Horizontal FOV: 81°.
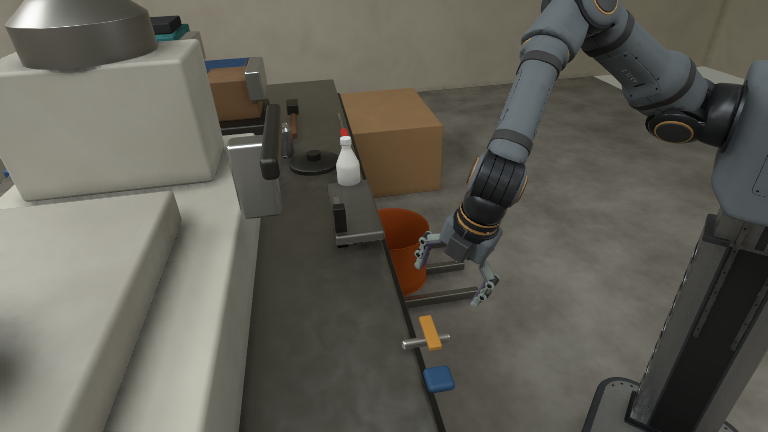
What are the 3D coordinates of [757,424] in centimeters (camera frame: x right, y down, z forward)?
(134.0, 74.8, 162.9)

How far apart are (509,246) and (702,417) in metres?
1.406

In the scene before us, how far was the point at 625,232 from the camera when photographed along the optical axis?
104.65 inches

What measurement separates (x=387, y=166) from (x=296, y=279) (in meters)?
1.982

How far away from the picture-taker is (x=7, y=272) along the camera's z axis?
0.723 m

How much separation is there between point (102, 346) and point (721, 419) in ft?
4.777

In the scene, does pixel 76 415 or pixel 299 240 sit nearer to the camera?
pixel 76 415

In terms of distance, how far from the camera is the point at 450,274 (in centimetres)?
239.5

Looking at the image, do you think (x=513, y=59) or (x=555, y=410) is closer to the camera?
(x=555, y=410)

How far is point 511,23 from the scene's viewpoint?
485.7 cm

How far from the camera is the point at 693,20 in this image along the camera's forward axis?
204.62 inches

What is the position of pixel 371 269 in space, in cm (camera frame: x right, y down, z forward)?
(-3.1, 13.1, 110.8)

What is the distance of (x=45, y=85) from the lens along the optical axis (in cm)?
95.6

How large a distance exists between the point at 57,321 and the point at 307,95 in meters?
1.853

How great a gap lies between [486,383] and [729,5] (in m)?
5.667

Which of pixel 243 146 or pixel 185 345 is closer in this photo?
pixel 185 345

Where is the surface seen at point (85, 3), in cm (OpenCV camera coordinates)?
(-61.3, -43.7, 93.3)

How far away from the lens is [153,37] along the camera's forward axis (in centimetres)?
106.2

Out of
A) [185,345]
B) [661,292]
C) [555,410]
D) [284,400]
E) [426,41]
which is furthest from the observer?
[426,41]

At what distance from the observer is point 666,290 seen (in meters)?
2.232

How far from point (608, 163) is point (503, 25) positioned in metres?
2.217

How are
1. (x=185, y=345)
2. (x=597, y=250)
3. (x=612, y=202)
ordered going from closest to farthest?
(x=185, y=345), (x=597, y=250), (x=612, y=202)

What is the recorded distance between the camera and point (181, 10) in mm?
4261
